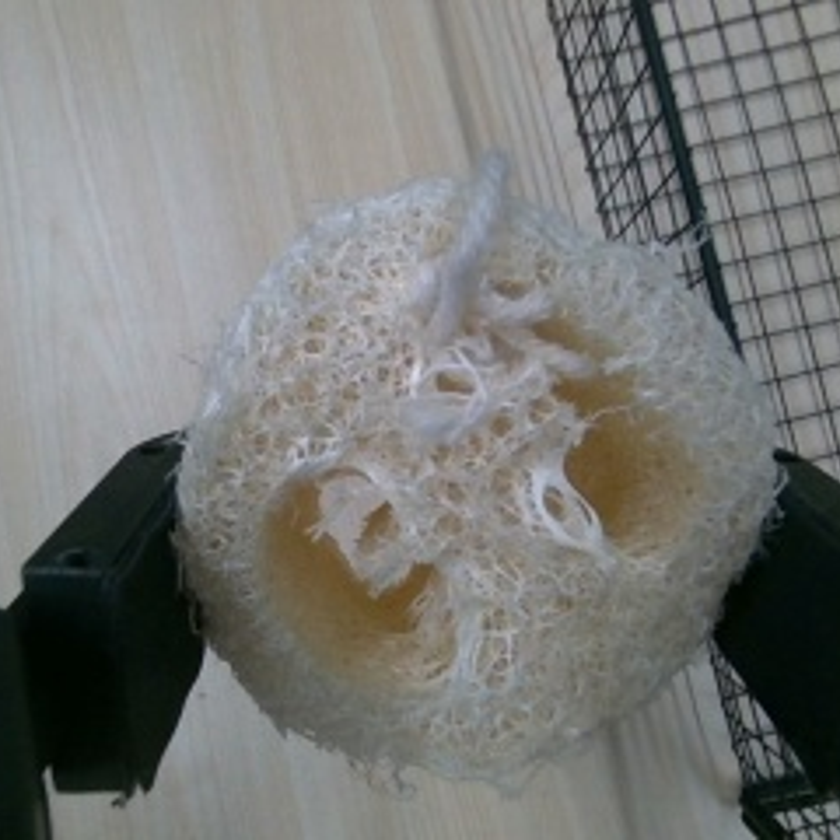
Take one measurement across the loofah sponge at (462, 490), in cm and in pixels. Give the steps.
Real size ~ 5.3 cm
Opposite edges: (315, 735), (610, 247)
Apparent size = sqrt((610 - 315)**2 + (735 - 247)**2) = 570 px
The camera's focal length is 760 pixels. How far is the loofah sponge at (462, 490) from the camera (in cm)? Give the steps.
Depth = focal length * real size / apparent size = 760 * 5.3 / 570 = 7.1 cm
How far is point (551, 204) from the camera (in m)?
0.246
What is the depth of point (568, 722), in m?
0.070
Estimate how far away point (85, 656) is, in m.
0.067
